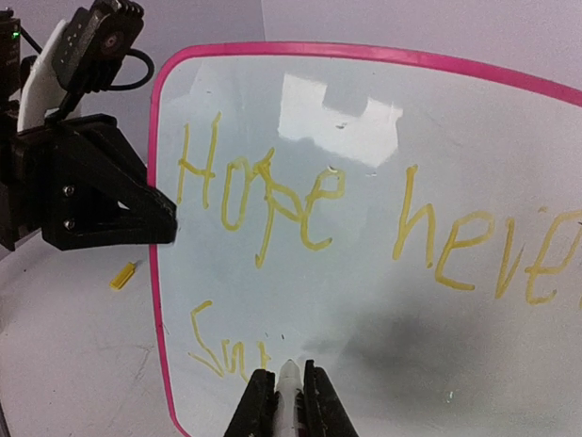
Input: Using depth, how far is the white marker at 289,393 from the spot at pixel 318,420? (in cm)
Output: 1.7 cm
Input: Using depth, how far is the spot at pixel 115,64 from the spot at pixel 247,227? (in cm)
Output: 12.1 cm
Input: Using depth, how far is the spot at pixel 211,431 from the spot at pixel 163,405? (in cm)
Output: 8.2 cm
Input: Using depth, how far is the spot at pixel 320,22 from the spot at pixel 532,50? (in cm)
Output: 39.4 cm
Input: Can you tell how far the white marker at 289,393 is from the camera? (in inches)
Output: 3.2 in
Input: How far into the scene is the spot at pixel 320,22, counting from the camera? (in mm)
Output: 558 mm
